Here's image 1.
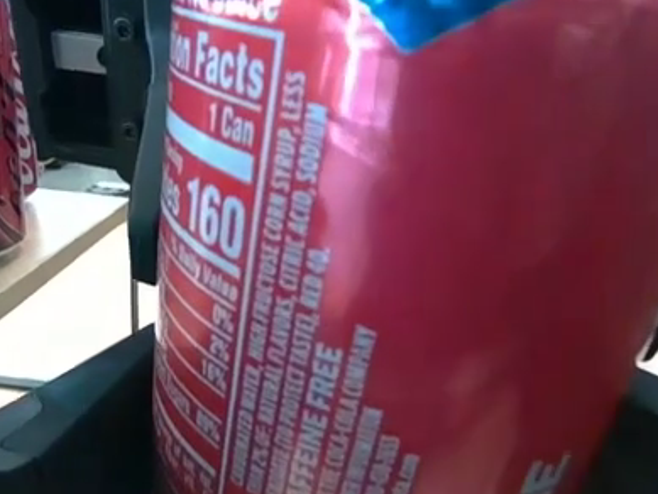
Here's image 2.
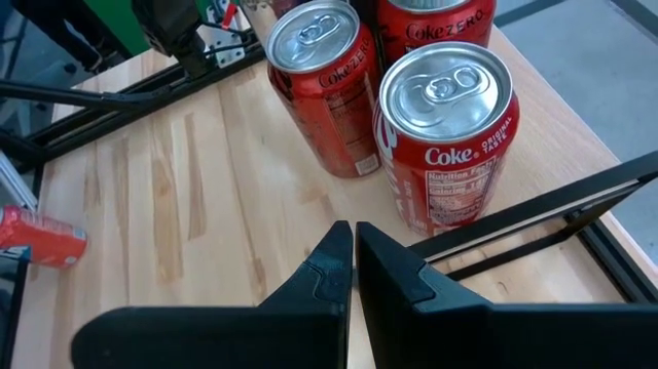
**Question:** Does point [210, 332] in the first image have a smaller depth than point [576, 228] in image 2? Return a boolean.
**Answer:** true

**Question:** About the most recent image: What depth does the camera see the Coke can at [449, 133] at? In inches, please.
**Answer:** 5.3 inches

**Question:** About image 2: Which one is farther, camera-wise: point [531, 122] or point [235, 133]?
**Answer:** point [235, 133]

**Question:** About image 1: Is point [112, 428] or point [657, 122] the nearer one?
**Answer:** point [657, 122]

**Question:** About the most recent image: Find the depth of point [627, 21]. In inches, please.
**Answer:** 53.7 inches

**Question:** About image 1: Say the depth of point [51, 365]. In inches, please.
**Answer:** 15.9 inches

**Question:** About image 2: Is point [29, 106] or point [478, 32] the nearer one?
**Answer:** point [478, 32]

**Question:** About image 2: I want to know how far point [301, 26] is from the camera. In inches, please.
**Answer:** 7.4 inches

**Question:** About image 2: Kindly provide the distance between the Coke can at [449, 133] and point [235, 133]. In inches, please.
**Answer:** 17.6 inches

